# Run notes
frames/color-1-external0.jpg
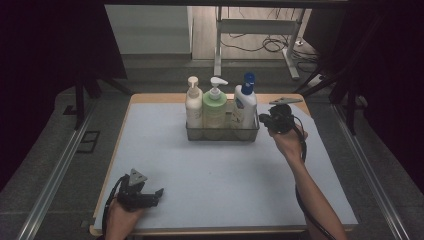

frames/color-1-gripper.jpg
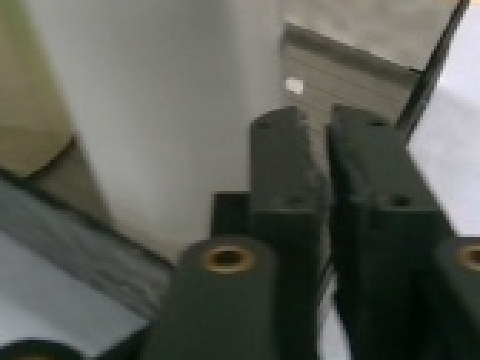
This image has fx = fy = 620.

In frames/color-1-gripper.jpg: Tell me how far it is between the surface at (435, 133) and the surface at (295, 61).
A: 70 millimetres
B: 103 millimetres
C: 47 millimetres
A
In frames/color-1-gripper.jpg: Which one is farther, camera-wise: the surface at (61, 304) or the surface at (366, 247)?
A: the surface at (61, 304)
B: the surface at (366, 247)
A
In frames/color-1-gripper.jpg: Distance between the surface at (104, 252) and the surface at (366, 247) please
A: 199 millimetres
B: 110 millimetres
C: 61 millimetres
B
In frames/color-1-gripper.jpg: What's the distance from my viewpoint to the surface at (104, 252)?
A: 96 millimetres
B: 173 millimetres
B
